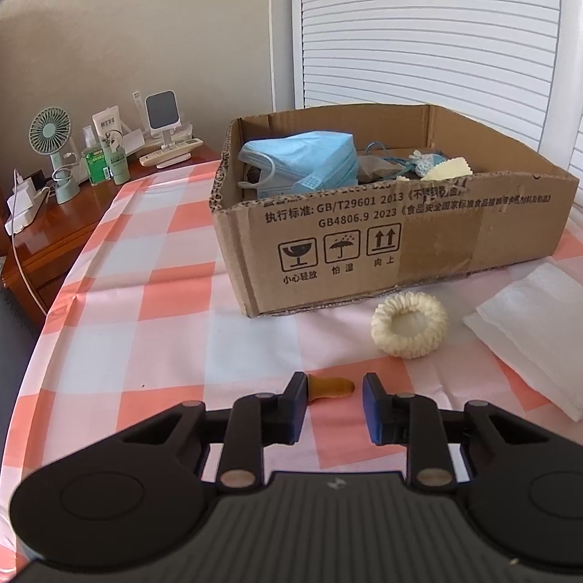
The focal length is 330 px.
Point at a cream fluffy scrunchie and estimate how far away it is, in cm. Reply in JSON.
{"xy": [406, 347], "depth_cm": 17.6}
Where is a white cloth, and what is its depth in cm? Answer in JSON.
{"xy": [553, 332], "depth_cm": 18.2}
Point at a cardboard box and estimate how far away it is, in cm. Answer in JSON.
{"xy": [293, 251], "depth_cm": 17.5}
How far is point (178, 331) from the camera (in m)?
0.198
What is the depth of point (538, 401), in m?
0.156
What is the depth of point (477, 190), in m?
0.177
